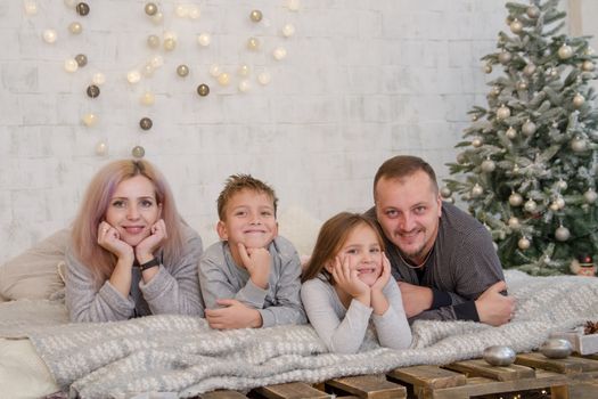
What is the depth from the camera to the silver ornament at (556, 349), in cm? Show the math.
Opposite edges: (540, 348), (572, 348)
Physical size across the view ≈ 7.9 cm
Size in pixels = 572 − 540 = 32 px
Focal length ≈ 810 px
Distance = focal length × physical size / size in pixels = 810 × 7.9 / 32 = 200.0 cm
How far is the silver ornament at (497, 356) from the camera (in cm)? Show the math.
Opposite edges: (483, 356), (516, 356)
Physical size across the view ≈ 7.7 cm
Size in pixels = 516 − 483 = 33 px
Distance = focal length × physical size / size in pixels = 810 × 7.7 / 33 = 189.0 cm
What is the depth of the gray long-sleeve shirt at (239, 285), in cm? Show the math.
Opposite edges: (199, 281), (300, 281)
Physical size across the view ≈ 28.7 cm
Size in pixels = 300 − 199 = 101 px
Distance = focal length × physical size / size in pixels = 810 × 28.7 / 101 = 230.2 cm
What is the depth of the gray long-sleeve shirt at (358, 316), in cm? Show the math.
Opposite edges: (306, 314), (405, 314)
Physical size across the view ≈ 26.1 cm
Size in pixels = 405 − 306 = 99 px
Distance = focal length × physical size / size in pixels = 810 × 26.1 / 99 = 213.5 cm
